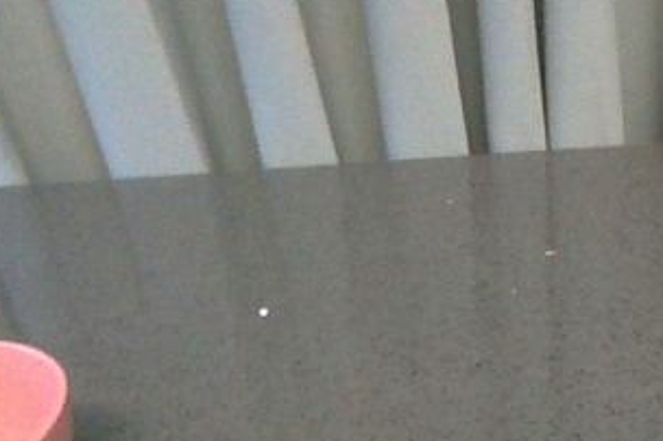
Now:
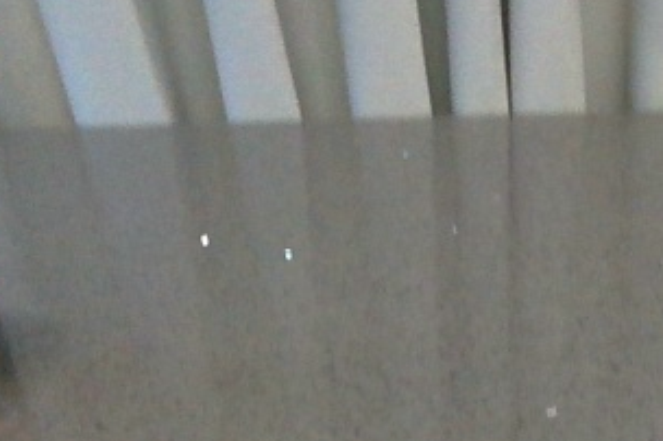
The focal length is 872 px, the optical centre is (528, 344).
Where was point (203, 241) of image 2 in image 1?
[262, 312]
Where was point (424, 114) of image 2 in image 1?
[461, 153]
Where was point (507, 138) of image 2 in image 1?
[549, 179]
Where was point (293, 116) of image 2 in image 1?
[330, 160]
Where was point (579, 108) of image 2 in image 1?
[617, 141]
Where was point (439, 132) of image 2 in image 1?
[480, 173]
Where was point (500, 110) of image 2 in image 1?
[538, 146]
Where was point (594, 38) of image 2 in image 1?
[630, 69]
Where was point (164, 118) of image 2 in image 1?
[199, 167]
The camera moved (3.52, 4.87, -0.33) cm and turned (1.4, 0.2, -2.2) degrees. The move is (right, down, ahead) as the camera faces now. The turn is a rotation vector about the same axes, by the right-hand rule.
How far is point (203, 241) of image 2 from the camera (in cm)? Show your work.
Same point in image 1: (262, 312)
Lens distortion: small
With the camera's turn undone = (262, 312) rotated by (-1.4, -0.2, 2.2) degrees = (260, 323)
Parallax in y = 323 - 241 = 82 px
Pixels from centre = 323 - 344 = -21 px
Depth = (focal length · move down - pixels from centre · move ahead) / parallax = (872 · 4.87 - (-21) · (-0.33)) / 82 = (4246.64 - 6.93) / 82 = 4239.71 / 82 = 51.7 cm
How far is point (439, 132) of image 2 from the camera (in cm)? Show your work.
Same point in image 1: (480, 173)
Lens distortion: small
With the camera's turn undone = (480, 173) rotated by (-1.4, -0.2, 2.2) degrees = (483, 193)
Parallax in y = 193 - 132 = 61 px
Pixels from centre = 193 - 344 = -151 px
Depth = (focal length · move down - pixels from centre · move ahead) / parallax = (872 · 4.87 - (-151) · (-0.33)) / 61 = (4246.64 - 49.83) / 61 = 4196.81 / 61 = 68.8 cm
